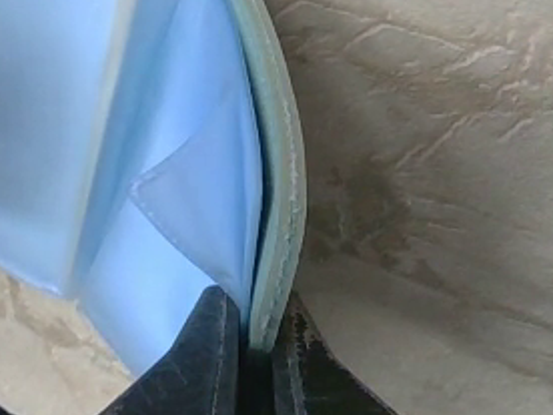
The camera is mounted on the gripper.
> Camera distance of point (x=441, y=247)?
15.1 cm
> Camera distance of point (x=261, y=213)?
13.0 cm
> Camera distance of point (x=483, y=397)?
16.0 cm
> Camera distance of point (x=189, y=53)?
14.9 cm
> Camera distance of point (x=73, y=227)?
17.4 cm
